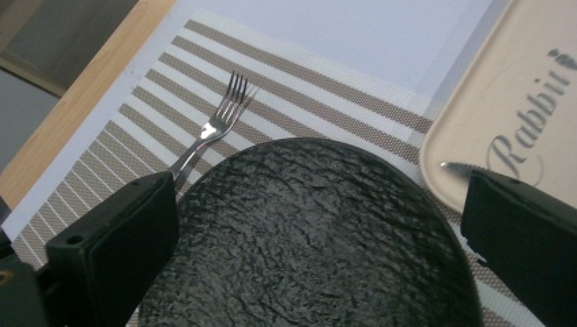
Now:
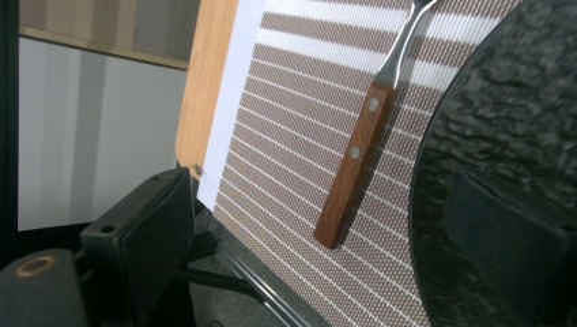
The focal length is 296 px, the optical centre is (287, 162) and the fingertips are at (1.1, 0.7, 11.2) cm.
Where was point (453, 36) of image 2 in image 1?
[212, 162]
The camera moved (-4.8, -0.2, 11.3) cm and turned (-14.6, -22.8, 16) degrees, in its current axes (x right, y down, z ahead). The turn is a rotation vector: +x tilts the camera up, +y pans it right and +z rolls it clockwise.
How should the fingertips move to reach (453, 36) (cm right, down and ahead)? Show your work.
Same point in image 1: (212, 162)
Lens distortion: small
Corrected for the turn = (212, 162) rotated by (14.6, 22.8, -16) degrees = (322, 90)
Parallax in x = 322 − 453 = -131 px
Pixels from centre = 322 − 287 = 35 px
Depth = (focal length × move right − pixels from centre × move ahead) / parallax = (296 × (-4.8) − 35 × 11.3) / (-131) = (-1420.8 − 395.5) / (-131) = -1816.3 / (-131) = 13.9 cm
Right of the camera = (x − centre x) × depth / focal length = (453 − 287) × 13.9 / 296 = 7.8 cm
Down from the camera = (y − centre y) × depth / focal length = (36 − 162) × 13.9 / 296 = -5.9 cm
Offset = (right, down, depth) − fingertips = (7.8, -5.9, 13.9) − (1.1, 0.7, 11.2) = (6.7, -6.6, 2.7) cm
Between the fingers? no
